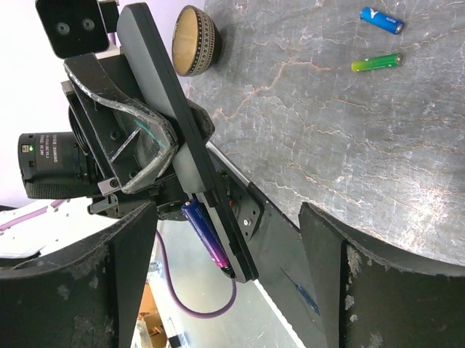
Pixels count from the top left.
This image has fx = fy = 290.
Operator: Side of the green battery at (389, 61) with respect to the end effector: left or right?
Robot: right
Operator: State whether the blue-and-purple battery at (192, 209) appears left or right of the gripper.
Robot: left
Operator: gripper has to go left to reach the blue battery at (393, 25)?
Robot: no
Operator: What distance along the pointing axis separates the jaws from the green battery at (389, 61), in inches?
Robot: 5.7 in
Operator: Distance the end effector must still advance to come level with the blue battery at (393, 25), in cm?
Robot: 16.4 cm
